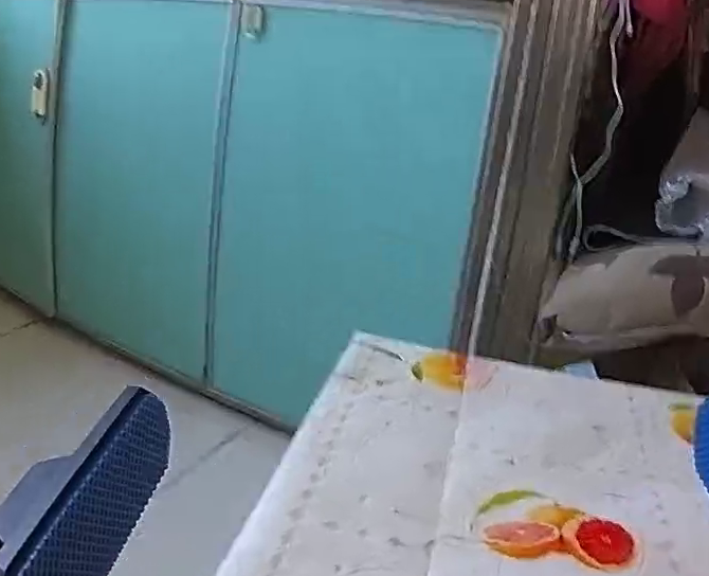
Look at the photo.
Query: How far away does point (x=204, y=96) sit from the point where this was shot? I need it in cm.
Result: 96.3
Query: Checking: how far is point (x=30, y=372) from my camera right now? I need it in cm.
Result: 113.5
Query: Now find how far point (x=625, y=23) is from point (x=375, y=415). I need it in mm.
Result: 736
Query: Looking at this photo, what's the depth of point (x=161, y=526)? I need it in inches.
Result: 33.4
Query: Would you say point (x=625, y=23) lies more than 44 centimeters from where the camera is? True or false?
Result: True
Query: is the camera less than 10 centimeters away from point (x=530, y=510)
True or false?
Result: False
